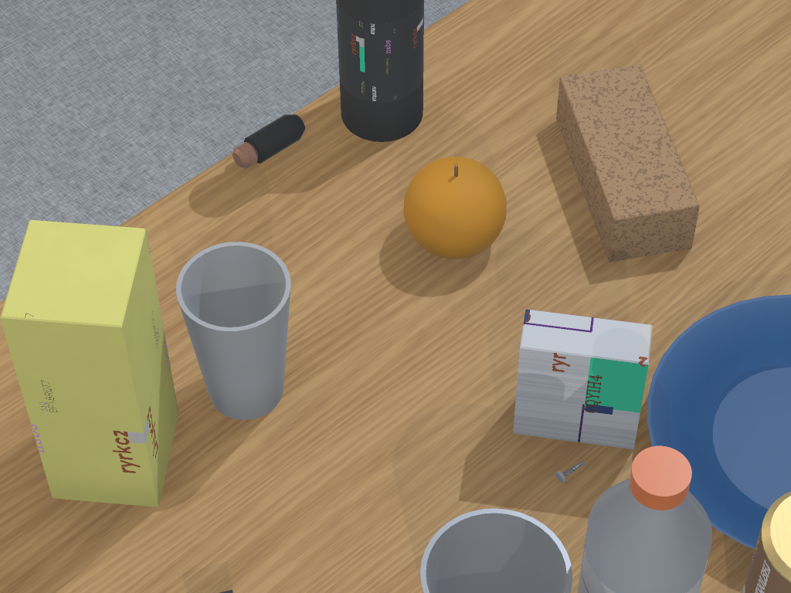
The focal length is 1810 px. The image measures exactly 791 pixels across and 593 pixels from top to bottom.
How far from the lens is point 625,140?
4.065 feet

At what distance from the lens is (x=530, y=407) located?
111.8 cm

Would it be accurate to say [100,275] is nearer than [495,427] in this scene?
Yes

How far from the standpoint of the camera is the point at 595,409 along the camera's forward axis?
1108 millimetres

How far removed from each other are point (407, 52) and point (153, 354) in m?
0.31

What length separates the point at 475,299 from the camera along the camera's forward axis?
3.975 feet

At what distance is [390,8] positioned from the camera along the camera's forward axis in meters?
1.20

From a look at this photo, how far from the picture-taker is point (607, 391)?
1.09 meters

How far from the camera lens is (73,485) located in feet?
3.61

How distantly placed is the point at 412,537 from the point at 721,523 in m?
0.19

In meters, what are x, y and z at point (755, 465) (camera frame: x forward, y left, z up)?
(1.123, -0.223, -0.105)

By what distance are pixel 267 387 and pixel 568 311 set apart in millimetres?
215

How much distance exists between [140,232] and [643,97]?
419 millimetres

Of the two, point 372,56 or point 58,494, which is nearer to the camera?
point 58,494

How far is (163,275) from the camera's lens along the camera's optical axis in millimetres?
1226

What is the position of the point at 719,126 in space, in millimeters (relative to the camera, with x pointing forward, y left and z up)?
(1309, -235, 123)
